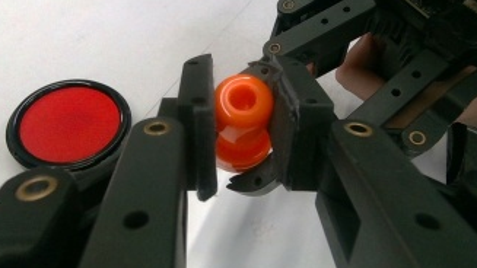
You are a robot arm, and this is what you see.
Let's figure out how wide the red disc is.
5.5cm
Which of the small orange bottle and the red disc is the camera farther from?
The red disc
